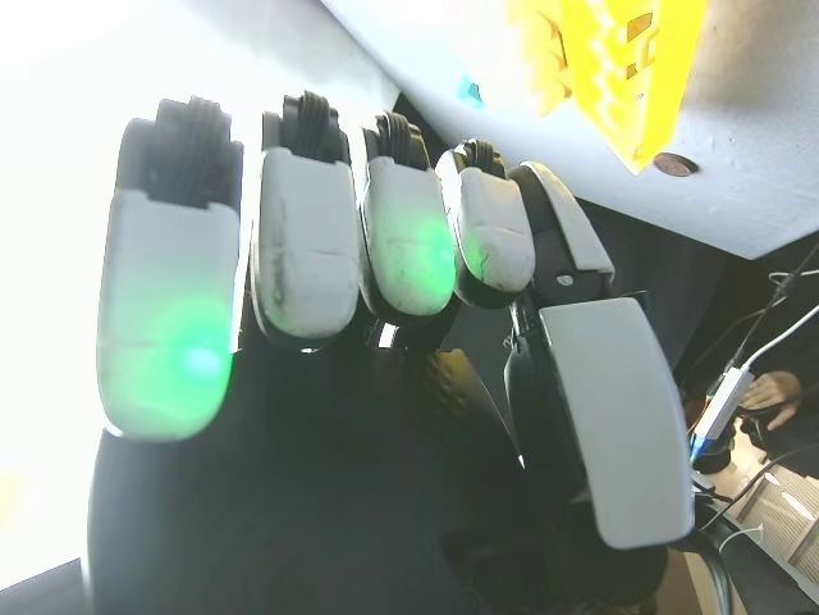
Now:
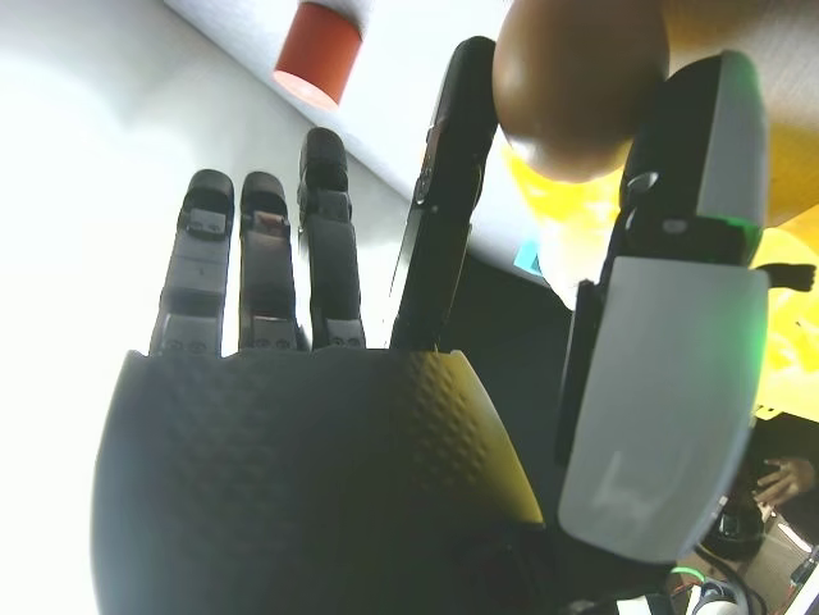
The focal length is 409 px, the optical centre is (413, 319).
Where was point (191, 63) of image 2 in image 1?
out of view
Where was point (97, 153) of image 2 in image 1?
out of view
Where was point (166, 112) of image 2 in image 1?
out of view
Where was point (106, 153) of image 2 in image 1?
out of view
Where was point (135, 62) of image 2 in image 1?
out of view
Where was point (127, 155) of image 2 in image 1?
out of view
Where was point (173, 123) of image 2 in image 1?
out of view
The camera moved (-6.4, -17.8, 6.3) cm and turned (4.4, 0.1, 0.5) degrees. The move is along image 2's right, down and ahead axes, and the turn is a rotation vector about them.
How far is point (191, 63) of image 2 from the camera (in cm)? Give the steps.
In image 1: out of view, so can't triangulate
Depth by eye ≈ 31.7 cm
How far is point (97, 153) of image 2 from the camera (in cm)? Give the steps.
In image 1: out of view, so can't triangulate
Depth by eye ≈ 29.6 cm
